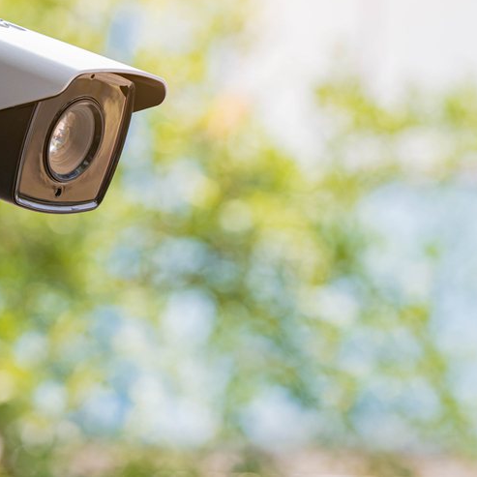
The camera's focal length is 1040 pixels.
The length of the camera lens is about 4.3 centimetres.
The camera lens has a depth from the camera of 54.0 centimetres.
